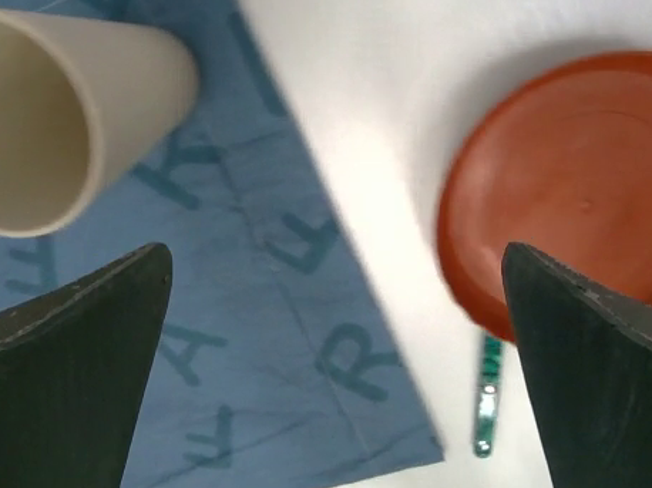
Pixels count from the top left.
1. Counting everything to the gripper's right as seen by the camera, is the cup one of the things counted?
no
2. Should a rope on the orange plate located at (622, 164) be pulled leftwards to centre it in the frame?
yes
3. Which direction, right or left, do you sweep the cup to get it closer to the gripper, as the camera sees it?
right
